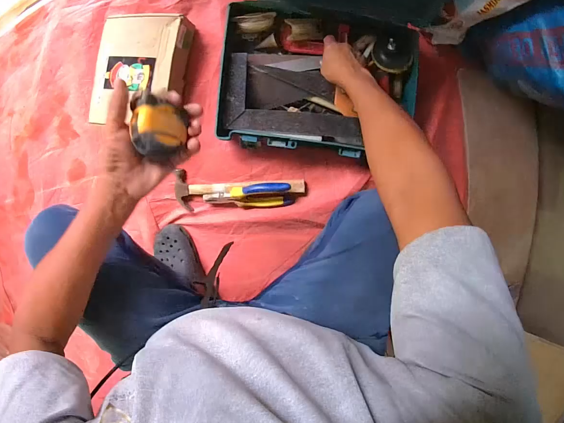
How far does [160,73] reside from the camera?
53.5 centimetres

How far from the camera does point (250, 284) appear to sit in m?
0.757

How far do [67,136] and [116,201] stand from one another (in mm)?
541

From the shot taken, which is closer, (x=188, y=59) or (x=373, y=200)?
(x=373, y=200)

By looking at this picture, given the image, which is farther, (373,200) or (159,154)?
(373,200)

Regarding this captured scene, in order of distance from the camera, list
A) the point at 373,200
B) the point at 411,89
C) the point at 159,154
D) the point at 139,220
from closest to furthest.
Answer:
the point at 159,154 < the point at 373,200 < the point at 411,89 < the point at 139,220

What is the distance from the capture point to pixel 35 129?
0.622 metres

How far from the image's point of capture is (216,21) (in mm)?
566

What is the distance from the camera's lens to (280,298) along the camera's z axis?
0.457 m

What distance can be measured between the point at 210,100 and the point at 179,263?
396mm

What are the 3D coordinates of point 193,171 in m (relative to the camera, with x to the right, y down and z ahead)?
(-0.209, -0.093, 0.678)

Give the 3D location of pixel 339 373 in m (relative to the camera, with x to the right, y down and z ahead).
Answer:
(0.054, 0.140, 0.228)

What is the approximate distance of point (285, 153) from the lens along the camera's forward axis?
647 millimetres

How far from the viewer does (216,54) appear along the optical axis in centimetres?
59.0

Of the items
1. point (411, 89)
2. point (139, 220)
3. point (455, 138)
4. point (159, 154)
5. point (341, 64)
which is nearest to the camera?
point (159, 154)

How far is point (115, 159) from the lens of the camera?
297mm

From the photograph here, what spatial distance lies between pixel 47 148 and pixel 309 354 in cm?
85.0

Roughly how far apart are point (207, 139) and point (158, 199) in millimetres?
192

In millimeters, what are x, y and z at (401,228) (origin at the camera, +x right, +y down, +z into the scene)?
(123, 19, 288)

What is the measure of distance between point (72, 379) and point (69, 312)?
0.096 m

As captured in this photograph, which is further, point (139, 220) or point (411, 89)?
point (139, 220)

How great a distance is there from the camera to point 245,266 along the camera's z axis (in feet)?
2.441

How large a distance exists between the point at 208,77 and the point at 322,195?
0.372 metres
